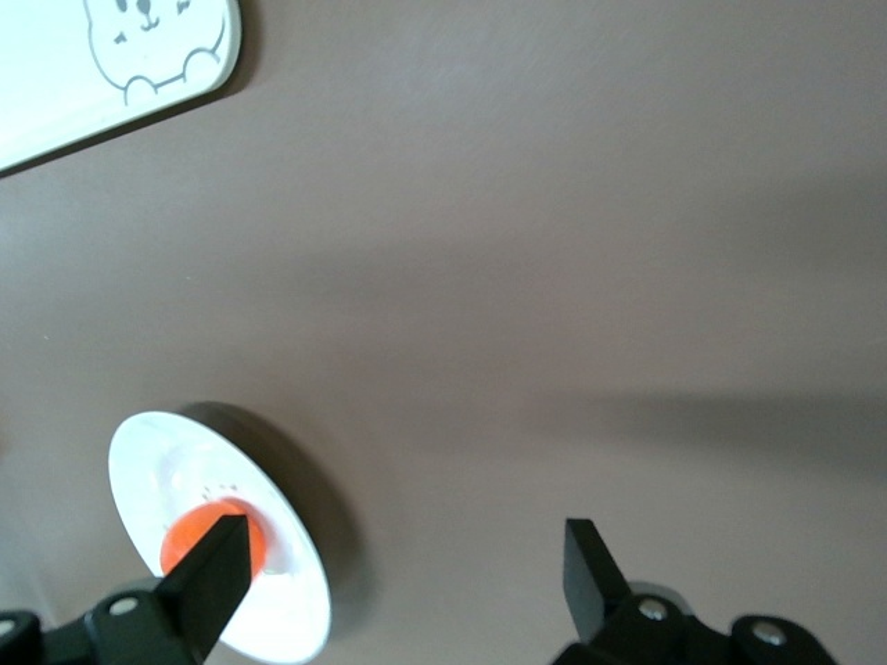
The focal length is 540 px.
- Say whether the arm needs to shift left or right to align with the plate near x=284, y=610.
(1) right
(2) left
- (2)
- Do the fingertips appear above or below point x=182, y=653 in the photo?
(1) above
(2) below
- (1)
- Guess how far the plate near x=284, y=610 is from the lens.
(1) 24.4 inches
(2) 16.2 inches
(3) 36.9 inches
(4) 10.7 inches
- (2)
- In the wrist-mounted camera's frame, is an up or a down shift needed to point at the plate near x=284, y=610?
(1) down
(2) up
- (1)
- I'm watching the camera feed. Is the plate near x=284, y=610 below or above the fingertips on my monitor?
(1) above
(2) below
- (2)
